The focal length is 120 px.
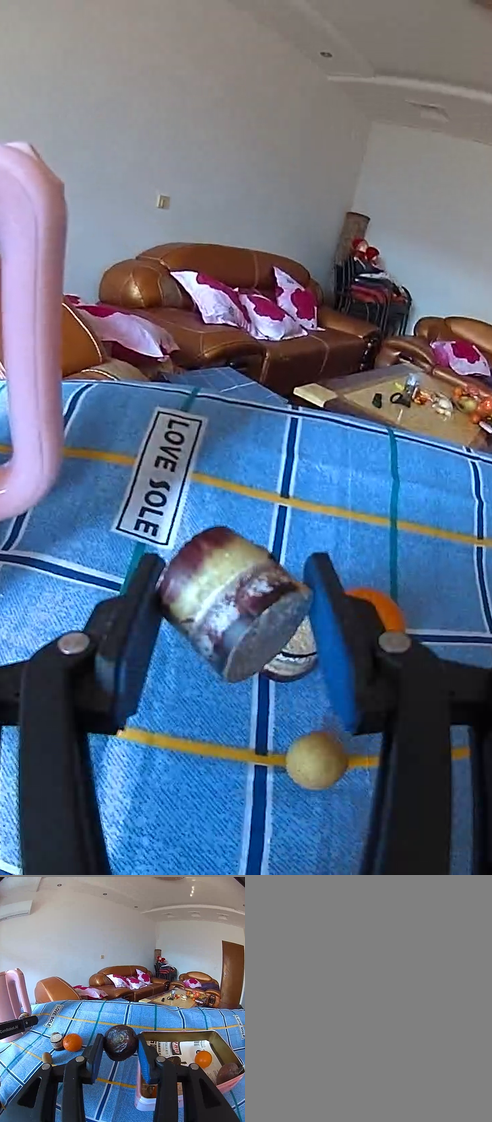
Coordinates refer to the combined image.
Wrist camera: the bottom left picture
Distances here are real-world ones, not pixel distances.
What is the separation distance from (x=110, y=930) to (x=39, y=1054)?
3093 millimetres

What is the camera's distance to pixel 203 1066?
0.156 metres

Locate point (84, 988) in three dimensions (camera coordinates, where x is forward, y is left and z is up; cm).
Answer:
(149.6, 51.4, 15.5)

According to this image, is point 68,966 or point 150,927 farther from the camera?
point 150,927

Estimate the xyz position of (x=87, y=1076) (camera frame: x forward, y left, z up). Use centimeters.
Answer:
(6.4, 2.4, -5.2)

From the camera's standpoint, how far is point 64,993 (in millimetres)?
988

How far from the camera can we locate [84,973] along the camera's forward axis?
239.6 cm

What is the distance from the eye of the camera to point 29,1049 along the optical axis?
203 mm

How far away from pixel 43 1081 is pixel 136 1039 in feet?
0.300

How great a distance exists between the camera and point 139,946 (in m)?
3.467

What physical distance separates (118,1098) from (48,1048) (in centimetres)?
20.4

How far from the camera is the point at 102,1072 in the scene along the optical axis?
0.179 meters

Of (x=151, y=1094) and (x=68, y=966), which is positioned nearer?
(x=151, y=1094)

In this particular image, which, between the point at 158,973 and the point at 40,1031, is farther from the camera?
the point at 158,973

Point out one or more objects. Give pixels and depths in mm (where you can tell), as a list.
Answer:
- dark round passion fruit (120, 1042): 101 mm
- pink tin box (220, 1048)
- small tan fruit (47, 1057): 178 mm

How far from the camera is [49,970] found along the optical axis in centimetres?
183.4

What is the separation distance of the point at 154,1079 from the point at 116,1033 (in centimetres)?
5.8

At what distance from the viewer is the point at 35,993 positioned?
1.416 metres
